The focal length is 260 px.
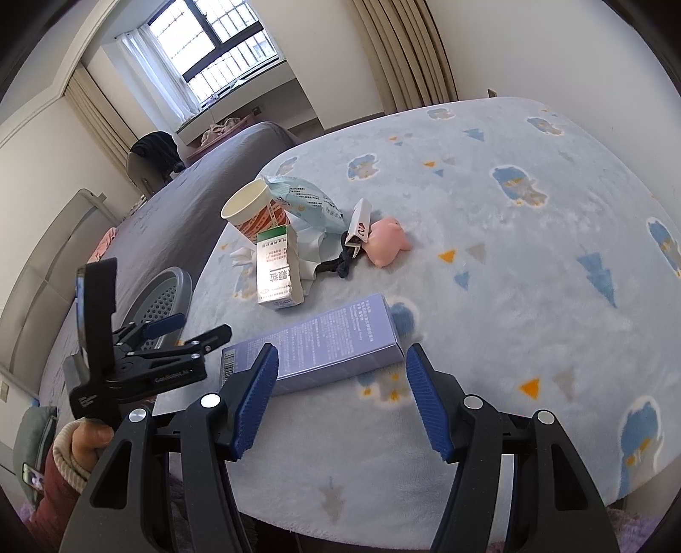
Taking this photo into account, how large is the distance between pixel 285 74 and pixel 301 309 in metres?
2.190

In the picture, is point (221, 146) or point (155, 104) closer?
point (221, 146)

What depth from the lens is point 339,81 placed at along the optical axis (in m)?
1.428

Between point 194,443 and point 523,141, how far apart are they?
18.41 inches

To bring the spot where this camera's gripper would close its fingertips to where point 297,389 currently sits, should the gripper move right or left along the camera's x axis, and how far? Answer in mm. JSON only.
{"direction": "left", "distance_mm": 36}

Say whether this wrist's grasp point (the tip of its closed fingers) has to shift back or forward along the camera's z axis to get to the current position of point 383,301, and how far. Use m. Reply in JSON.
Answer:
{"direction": "forward", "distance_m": 0.053}

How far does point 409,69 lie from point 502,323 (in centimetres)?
179.7

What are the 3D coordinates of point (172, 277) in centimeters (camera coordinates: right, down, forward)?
(-32.4, -2.6, 42.3)

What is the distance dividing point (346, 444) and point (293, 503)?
6.5cm

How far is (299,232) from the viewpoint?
0.306 metres

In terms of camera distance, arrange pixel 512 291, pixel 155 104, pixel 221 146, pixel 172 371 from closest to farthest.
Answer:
pixel 172 371, pixel 512 291, pixel 221 146, pixel 155 104

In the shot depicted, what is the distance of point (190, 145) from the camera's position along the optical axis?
2086 millimetres

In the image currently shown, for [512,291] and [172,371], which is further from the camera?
[512,291]

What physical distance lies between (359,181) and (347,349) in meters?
0.269

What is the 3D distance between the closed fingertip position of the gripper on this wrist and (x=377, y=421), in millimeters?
68

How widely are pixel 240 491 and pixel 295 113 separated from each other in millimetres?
2757

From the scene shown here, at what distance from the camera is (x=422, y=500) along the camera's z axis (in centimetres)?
11.9

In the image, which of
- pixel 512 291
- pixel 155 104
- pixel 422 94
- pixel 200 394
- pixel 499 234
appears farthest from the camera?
pixel 155 104

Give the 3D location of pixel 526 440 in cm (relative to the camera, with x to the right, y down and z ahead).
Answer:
(5.9, 4.8, 5.8)

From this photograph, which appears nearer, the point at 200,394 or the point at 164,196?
the point at 200,394

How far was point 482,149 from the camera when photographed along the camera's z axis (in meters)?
0.294

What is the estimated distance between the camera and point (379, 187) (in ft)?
1.058

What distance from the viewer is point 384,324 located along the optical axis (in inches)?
6.72

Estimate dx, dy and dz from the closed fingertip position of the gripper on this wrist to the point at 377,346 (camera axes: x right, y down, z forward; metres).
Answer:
(0.021, -0.001, 0.034)

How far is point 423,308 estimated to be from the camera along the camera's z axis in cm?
20.1

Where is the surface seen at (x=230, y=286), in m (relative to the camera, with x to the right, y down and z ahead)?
(-0.148, -0.005, 0.323)

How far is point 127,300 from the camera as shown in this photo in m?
0.463
